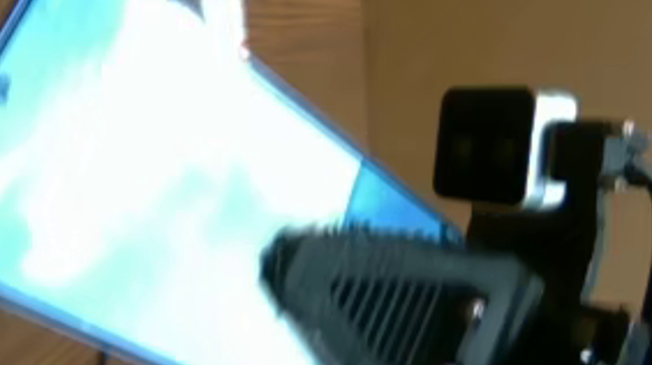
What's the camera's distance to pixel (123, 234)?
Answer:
About 17.3 centimeters
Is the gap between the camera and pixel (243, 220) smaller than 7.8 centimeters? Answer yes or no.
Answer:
No
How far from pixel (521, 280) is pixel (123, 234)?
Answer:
About 12.7 centimeters
